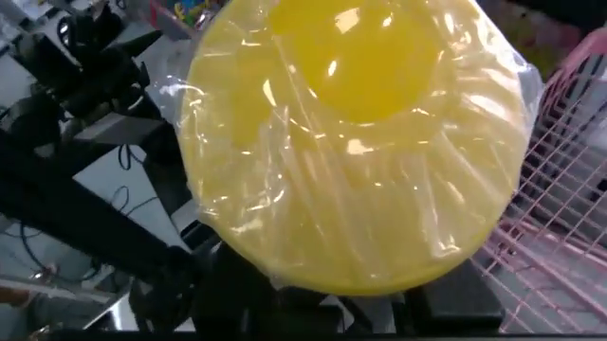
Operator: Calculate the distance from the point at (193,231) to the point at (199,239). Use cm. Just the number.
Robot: 2.0
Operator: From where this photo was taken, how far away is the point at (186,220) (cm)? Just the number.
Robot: 57.7
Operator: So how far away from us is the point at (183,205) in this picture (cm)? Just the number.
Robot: 59.5
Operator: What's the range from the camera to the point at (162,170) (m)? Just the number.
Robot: 0.636
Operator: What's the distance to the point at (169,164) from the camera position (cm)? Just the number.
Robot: 63.8
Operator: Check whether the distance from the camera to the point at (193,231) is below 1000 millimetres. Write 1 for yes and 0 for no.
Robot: 1
